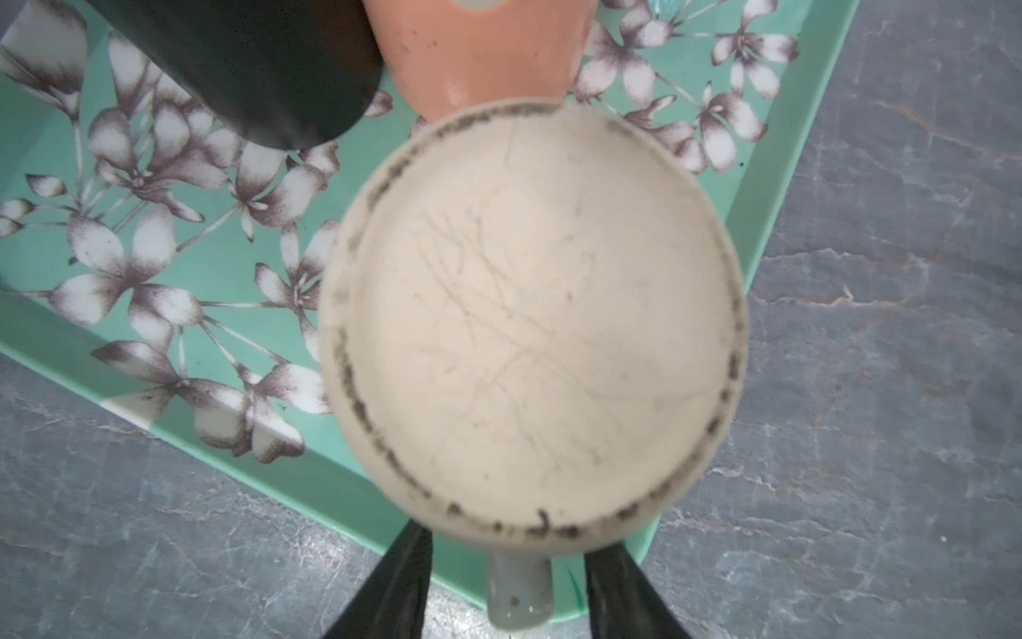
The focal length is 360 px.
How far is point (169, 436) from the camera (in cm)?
12.8
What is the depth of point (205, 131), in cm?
15.5
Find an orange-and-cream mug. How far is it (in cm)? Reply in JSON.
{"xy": [475, 49], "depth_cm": 11.3}
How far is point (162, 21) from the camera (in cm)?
9.7
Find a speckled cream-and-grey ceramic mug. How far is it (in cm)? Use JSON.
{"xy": [531, 321], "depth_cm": 5.9}
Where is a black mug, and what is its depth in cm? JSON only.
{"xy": [249, 67], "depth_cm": 11.5}
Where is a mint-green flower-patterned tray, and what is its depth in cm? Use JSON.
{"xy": [165, 309], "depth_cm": 14.7}
